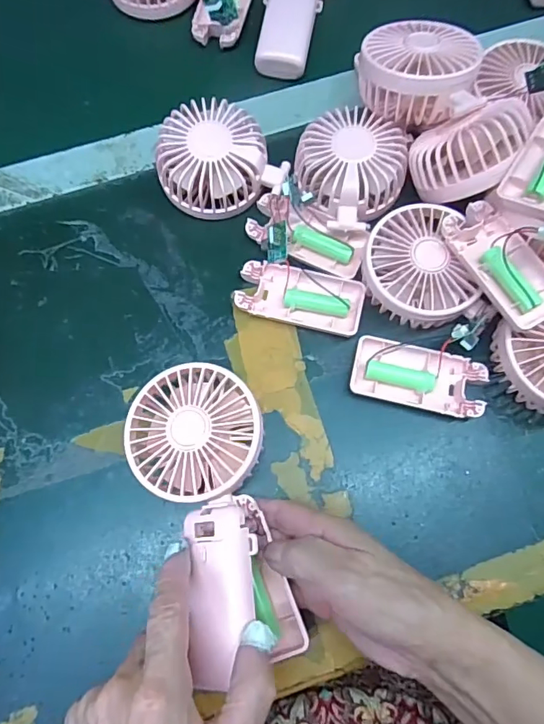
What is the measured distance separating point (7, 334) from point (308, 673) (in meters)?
0.32

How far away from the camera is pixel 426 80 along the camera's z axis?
1.135 ft

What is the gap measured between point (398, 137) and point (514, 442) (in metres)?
0.24

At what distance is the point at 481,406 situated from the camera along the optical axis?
1.129ft

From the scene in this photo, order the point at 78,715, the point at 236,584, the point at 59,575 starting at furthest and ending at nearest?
1. the point at 59,575
2. the point at 236,584
3. the point at 78,715

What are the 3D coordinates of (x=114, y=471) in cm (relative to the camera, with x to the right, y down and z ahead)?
(-10.9, 7.6, 34.5)

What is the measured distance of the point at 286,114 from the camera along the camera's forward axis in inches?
16.91

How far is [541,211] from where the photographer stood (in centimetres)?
32.4

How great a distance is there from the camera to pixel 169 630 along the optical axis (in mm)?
232

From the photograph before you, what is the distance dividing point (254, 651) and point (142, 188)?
0.35m

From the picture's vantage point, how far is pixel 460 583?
1.058ft

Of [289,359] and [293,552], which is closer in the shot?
[293,552]

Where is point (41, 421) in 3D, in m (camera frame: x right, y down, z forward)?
(-0.167, 0.043, 0.357)

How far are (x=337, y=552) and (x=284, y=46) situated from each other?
1.362ft

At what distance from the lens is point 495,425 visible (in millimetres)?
355

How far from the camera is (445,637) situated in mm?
242

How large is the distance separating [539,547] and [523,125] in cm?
28.6

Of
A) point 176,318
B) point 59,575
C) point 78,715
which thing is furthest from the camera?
point 176,318

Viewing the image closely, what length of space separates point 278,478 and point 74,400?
158 mm

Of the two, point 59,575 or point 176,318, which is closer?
point 59,575

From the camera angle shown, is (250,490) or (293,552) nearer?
(293,552)

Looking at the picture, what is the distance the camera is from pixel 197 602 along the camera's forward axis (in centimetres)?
27.1

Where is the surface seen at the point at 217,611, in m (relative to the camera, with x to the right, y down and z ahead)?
(-0.029, 0.134, 0.266)
